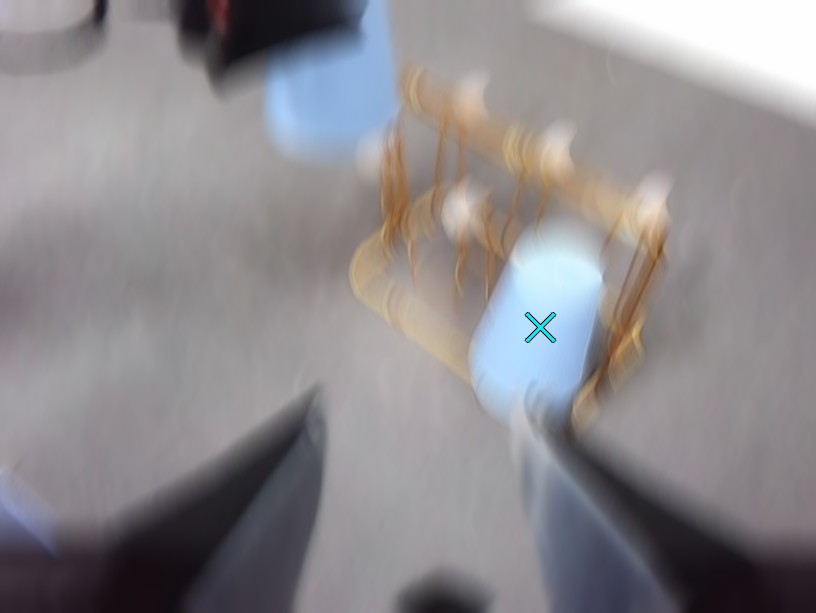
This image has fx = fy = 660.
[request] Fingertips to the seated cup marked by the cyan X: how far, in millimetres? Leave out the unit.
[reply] 287
